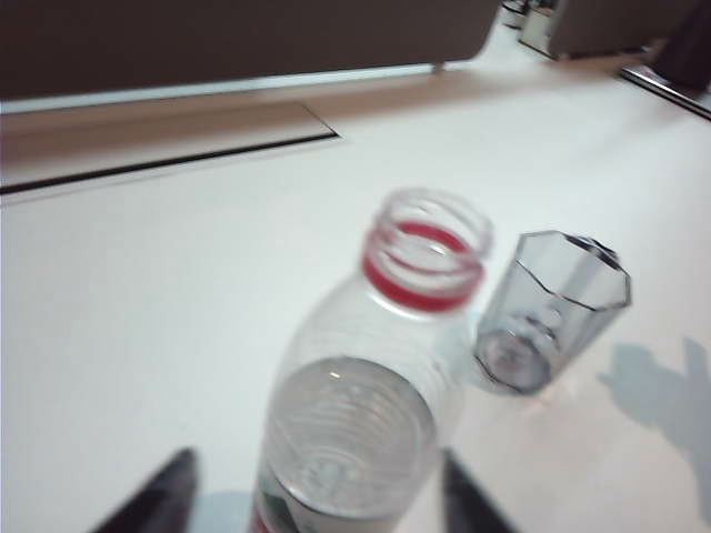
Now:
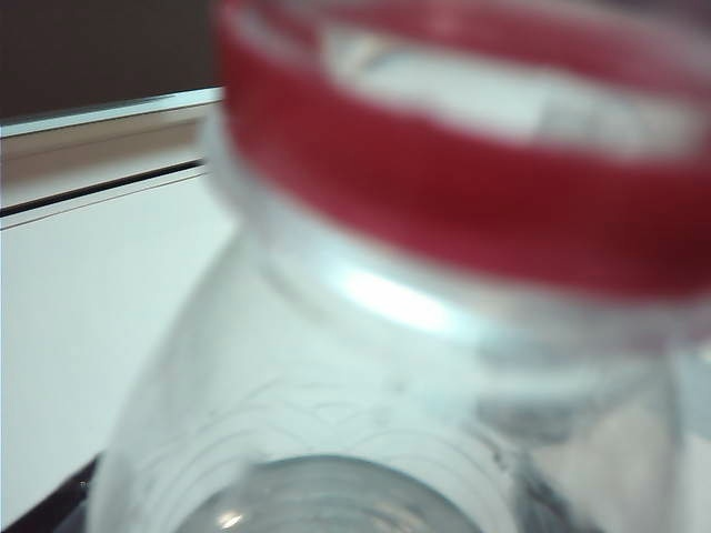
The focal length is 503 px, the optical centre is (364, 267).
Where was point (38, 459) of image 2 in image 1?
[171, 345]
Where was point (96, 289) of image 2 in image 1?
[207, 235]
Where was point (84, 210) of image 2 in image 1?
[199, 170]
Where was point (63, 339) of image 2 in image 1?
[186, 268]
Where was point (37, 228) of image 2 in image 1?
[165, 180]
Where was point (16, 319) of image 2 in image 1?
[153, 249]
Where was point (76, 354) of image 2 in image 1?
[194, 281]
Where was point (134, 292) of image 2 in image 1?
[234, 242]
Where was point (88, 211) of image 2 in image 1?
[201, 172]
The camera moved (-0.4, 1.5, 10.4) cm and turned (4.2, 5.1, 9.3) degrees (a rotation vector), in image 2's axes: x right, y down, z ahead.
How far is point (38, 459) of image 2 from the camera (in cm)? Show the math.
Same point in image 1: (171, 345)
Lens distortion: small
Without the rotation = (171, 345) rotated by (-4.2, -5.1, -9.3) degrees = (133, 423)
Disparity in x = 133 - 38 = 95 px
Pixels from centre = 133 - 364 = -231 px
Depth = (focal length × move right - pixels from centre × move ahead) / disparity = (503 × (-0.4) - (-231) × 10.4) / 95 = (-201.2 - (-2402.4)) / 95 = 2201.2 / 95 = 23.2 cm
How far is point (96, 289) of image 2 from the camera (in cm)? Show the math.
Same point in image 1: (207, 235)
Lens distortion: small
Without the rotation = (207, 235) rotated by (-4.2, -5.1, -9.3) degrees = (156, 302)
Disparity in x = 156 - 96 = 60 px
Pixels from centre = 156 - 364 = -208 px
Depth = (focal length × move right - pixels from centre × move ahead) / disparity = (503 × (-0.4) - (-208) × 10.4) / 60 = (-201.2 - (-2163.2)) / 60 = 1962 / 60 = 32.7 cm
